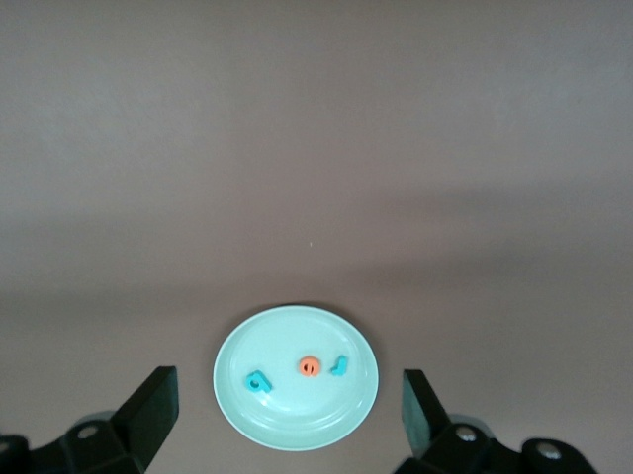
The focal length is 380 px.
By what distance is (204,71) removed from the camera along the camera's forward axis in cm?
40.1

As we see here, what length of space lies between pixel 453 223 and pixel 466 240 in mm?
26

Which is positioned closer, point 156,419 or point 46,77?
point 156,419

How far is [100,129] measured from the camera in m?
0.413

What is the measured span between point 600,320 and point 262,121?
1.558 feet

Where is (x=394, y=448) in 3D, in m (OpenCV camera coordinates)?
(0.102, 0.285, 0.514)

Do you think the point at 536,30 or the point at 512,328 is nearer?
the point at 536,30

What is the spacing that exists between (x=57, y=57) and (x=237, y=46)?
0.189 metres

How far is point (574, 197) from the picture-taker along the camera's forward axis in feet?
1.430

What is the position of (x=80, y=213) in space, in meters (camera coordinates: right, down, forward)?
(-0.273, -0.028, 0.435)

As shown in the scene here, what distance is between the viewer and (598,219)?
442mm

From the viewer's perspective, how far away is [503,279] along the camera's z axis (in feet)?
1.504

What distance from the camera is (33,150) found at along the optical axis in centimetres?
41.8

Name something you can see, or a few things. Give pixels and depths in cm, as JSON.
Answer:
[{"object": "green plate", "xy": [237, 395], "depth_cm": 48.4}]

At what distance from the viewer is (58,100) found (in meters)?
0.406

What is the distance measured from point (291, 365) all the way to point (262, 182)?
231mm

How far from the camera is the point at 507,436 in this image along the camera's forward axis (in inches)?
20.09

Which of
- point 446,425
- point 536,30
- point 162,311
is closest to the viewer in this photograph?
point 446,425
